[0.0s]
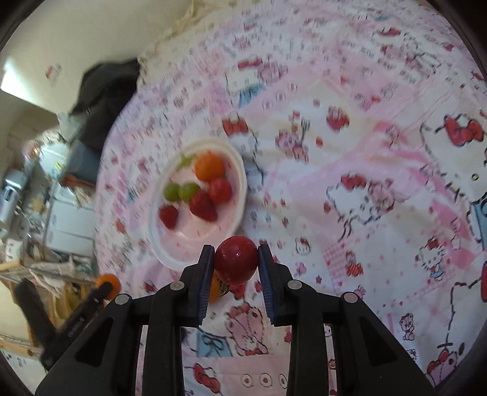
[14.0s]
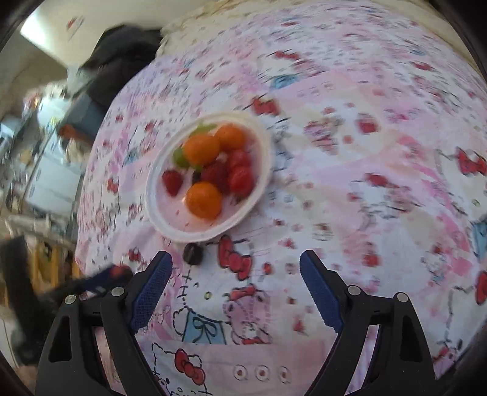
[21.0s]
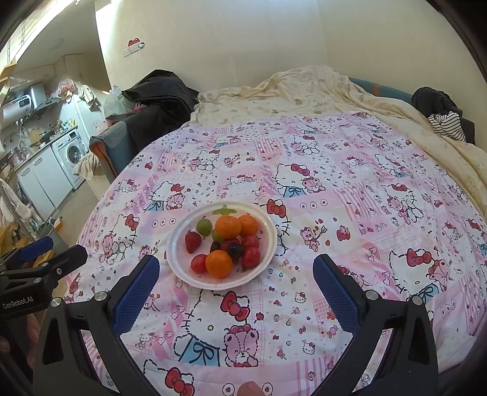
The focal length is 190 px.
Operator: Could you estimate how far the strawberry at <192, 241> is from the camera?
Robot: 332 mm
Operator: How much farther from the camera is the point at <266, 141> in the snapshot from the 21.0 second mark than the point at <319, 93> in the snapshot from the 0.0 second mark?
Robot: 422 mm
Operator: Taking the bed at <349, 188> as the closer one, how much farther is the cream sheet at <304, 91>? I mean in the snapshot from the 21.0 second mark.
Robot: 773 mm
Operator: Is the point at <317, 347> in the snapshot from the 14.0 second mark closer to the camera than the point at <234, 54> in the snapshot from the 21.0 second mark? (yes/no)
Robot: Yes
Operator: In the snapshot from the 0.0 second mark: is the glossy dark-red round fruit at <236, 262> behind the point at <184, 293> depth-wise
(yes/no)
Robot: Yes
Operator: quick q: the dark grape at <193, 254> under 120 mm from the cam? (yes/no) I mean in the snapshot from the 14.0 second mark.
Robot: No
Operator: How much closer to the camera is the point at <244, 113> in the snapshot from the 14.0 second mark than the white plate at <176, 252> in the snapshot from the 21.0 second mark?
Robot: 81 mm
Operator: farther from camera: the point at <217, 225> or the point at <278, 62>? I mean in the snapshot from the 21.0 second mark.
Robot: The point at <278, 62>
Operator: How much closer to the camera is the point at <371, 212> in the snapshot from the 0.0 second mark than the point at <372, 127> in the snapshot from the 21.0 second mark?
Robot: 477 mm
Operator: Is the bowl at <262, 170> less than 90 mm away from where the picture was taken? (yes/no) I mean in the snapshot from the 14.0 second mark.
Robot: No
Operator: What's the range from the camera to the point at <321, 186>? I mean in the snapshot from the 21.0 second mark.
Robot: 384 mm
